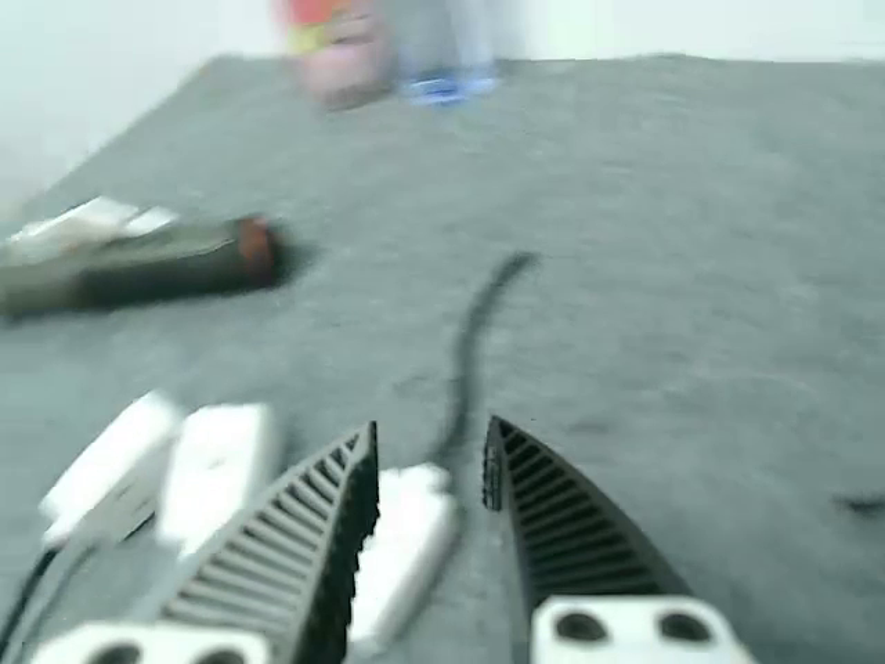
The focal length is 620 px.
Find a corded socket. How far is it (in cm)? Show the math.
Pixel: (103, 497)
Edges: (84, 450), (150, 514)
Size in pixels = √((150 - 84)² + (514 - 450)²) = 92 px
Actual size ≈ 3.3 cm
Depth = focal length × actual size / size in pixels = 620 × 3.3 / 92 = 22.2 cm
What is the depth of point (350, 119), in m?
0.425
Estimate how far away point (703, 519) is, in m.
0.198
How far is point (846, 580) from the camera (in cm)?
17.9
